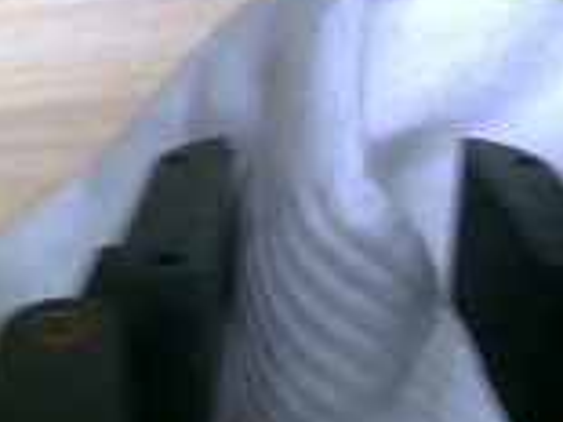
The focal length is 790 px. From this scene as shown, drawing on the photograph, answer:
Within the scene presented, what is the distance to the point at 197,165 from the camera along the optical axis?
0.327 feet

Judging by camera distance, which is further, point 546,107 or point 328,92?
point 546,107

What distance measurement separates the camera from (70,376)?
6.4 centimetres

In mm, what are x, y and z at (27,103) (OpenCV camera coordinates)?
(-44, -18, 136)

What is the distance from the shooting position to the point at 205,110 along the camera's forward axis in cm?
11.7

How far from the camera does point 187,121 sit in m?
0.120

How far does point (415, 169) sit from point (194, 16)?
5.1 cm

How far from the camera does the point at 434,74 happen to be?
0.388 ft

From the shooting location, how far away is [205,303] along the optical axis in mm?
77

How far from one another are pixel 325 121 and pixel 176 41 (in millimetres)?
54

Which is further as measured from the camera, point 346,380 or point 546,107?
point 546,107

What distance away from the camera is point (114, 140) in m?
0.135

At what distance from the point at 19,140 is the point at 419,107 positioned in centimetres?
6.8

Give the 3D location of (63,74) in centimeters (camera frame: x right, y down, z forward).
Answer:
(-3.8, -2.4, 13.7)

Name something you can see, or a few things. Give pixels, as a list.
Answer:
- white cloth (375, 136)

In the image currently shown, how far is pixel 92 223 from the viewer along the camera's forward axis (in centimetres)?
12.4

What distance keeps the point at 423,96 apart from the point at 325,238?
0.037 metres
